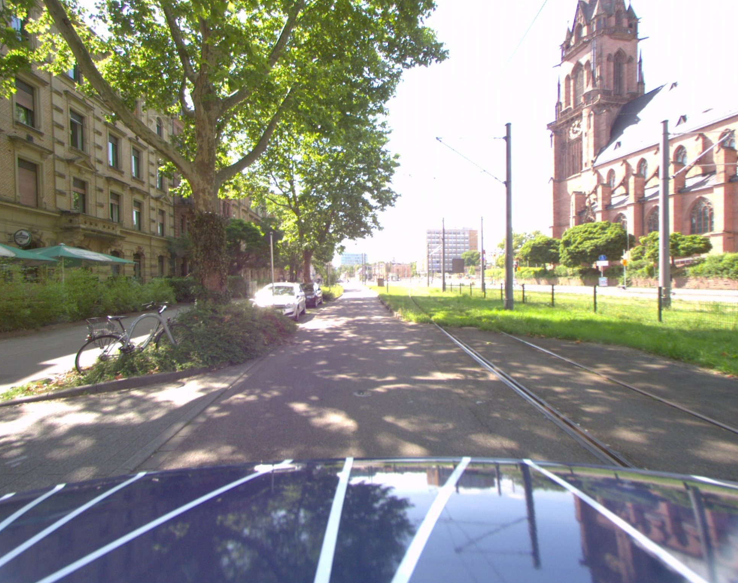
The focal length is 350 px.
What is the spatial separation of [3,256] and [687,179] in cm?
6892

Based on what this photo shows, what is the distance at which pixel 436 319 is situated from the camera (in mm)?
12580

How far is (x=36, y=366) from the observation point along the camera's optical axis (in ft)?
21.3

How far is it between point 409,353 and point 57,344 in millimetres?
9179

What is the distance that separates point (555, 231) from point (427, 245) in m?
31.8

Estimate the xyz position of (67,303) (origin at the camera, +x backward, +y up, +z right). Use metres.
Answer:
(-10.85, -0.40, -9.95)

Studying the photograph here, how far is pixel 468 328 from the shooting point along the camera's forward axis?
10.7 m

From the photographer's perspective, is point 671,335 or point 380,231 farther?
point 380,231

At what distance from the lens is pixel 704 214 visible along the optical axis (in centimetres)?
4476

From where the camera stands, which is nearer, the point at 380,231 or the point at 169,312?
the point at 169,312

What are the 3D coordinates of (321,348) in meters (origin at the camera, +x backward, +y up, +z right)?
(-8.45, -1.39, -1.18)

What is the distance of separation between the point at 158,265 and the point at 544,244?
52.1m

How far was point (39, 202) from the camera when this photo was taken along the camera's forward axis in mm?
16112

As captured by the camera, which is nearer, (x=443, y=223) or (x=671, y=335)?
(x=671, y=335)

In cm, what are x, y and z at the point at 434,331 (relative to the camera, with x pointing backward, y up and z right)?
(-1064, -121, 195)

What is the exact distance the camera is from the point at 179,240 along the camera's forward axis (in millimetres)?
27655

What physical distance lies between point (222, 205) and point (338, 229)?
19.1 meters

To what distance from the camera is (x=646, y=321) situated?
462 inches

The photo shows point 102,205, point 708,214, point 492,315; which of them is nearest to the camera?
point 492,315

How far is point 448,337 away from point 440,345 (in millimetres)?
1010

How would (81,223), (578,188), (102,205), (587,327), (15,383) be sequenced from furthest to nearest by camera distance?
(578,188) > (102,205) > (81,223) > (587,327) > (15,383)

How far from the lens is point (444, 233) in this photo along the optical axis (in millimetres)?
33773

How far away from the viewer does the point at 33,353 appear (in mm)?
7683
